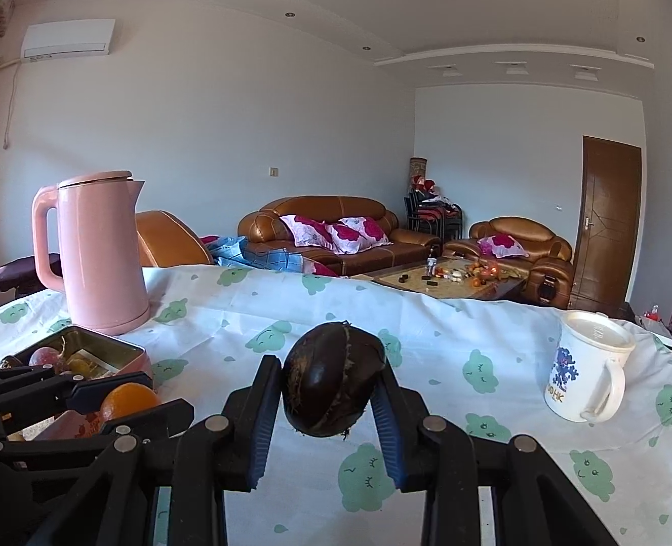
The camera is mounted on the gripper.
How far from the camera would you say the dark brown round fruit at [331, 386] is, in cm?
9.4 cm.
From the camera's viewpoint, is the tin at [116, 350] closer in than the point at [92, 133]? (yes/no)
Yes
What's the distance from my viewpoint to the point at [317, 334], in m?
Roughly 0.108 m.
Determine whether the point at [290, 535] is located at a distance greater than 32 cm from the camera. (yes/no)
No
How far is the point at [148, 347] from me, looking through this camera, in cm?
I'd say 33.6 cm.
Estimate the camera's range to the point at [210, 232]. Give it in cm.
That's 260.1 cm.
